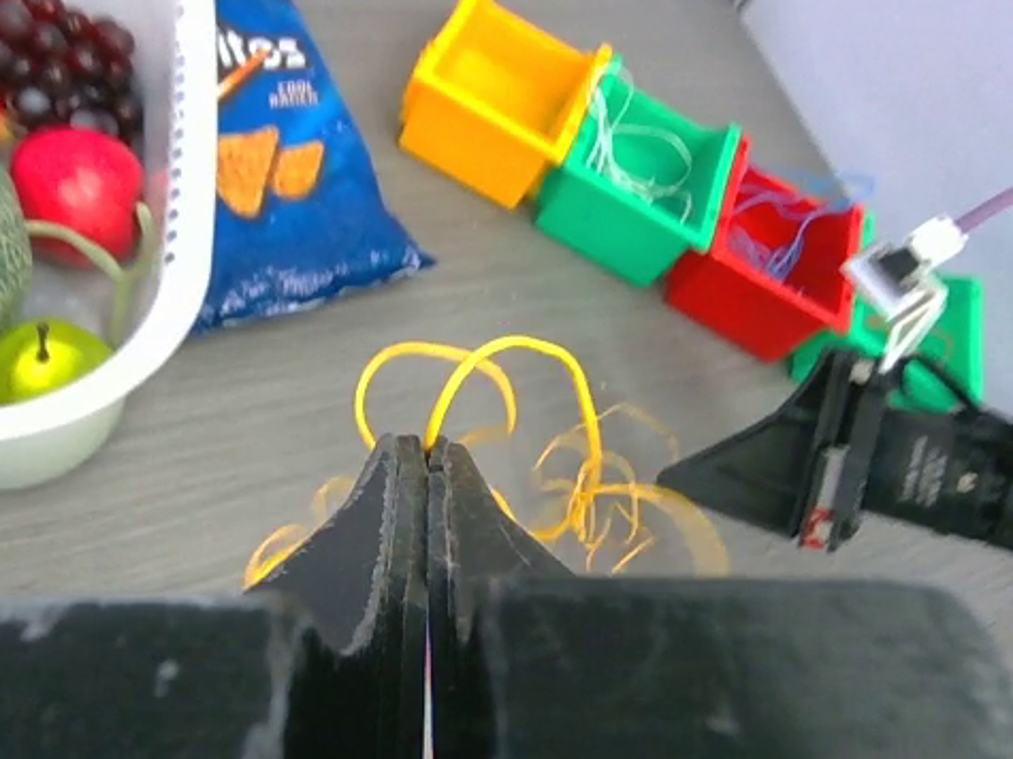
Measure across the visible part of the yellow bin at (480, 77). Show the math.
True size ≈ 12.1 cm
Edge pixels: (423, 51), (573, 137)
Size in pixels = √((573 - 423)² + (137 - 51)²) = 173 px
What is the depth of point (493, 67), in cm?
71.5
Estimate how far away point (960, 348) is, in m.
0.650
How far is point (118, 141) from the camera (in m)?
0.475
